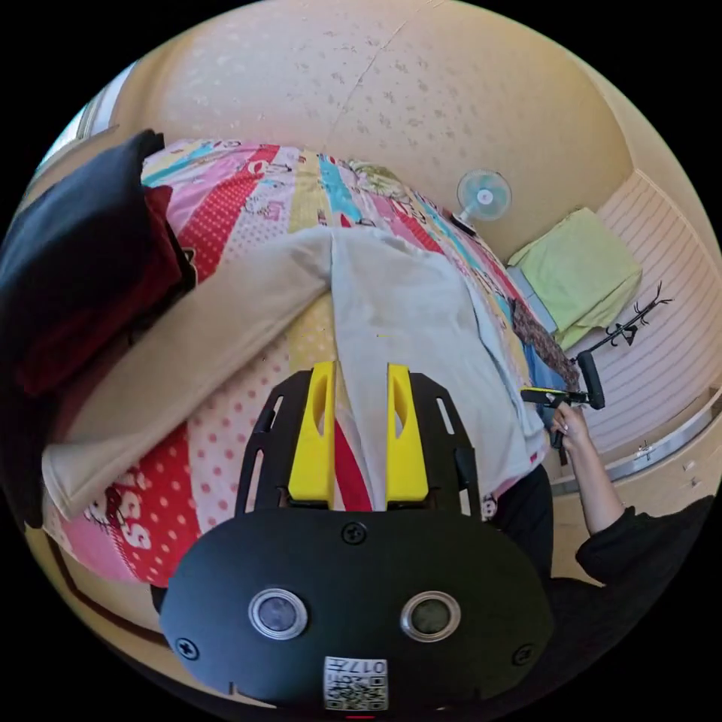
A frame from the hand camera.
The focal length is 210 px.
Query: Which is the more faraway one, pixel <201, 263> or pixel <379, 223>?
Result: pixel <379, 223>
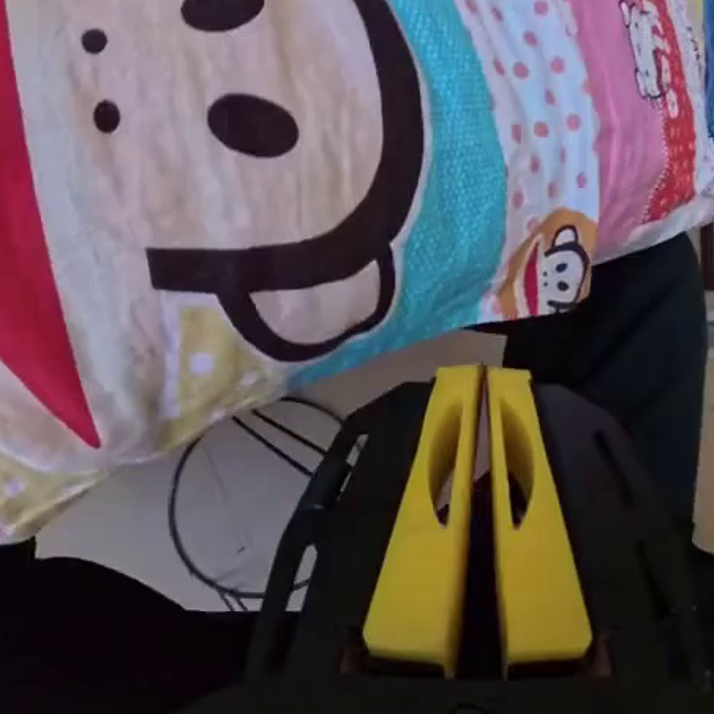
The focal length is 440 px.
Query: Which is the more faraway one, pixel <387, 612> or pixel <288, 294>?
Result: pixel <288, 294>
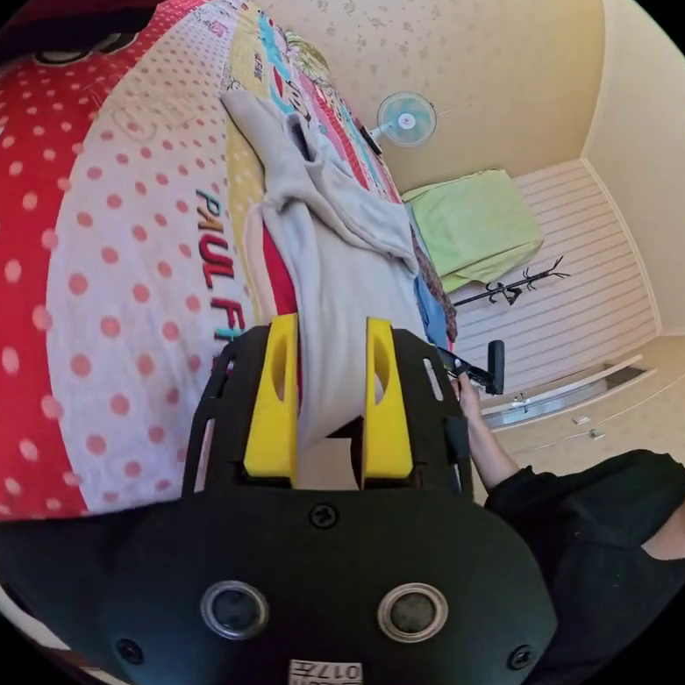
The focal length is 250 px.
Query: Which is the more faraway one, pixel <423, 460> or pixel <496, 302>?
Result: pixel <496, 302>
